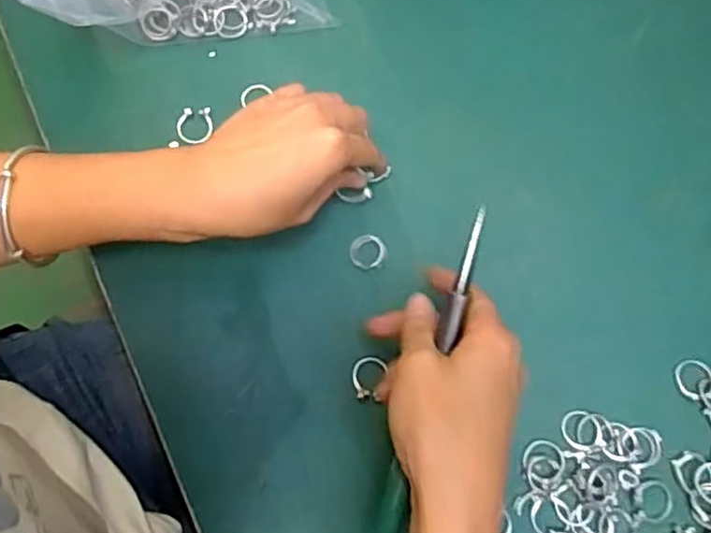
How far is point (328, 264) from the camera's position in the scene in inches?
16.18

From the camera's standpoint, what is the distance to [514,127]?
44.8 centimetres

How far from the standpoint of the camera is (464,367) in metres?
0.305

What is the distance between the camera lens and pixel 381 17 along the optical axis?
0.457 metres

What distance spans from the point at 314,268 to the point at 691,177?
0.829ft

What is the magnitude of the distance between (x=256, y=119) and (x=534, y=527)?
26.8cm

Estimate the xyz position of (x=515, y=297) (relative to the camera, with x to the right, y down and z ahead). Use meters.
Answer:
(0.094, 0.017, 0.420)

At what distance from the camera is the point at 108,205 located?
1.071 feet

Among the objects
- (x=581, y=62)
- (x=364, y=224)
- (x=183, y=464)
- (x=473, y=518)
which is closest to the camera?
(x=473, y=518)

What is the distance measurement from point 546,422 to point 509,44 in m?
0.247

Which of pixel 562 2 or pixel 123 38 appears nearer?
pixel 123 38

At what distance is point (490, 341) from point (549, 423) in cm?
11.7

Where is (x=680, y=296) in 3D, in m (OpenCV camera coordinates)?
(0.195, 0.016, 0.431)

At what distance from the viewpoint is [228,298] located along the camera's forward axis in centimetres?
40.4

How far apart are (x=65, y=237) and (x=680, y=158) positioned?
0.385 metres

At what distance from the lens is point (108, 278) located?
0.394 metres

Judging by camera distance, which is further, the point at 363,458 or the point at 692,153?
the point at 692,153

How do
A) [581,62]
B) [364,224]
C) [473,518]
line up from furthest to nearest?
[581,62], [364,224], [473,518]

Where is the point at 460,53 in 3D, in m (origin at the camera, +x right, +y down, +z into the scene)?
(0.071, -0.147, 0.458)

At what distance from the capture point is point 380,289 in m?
0.407

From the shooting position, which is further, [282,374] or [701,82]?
[701,82]

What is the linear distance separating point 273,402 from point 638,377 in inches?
8.40

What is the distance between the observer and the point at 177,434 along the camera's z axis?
1.250ft
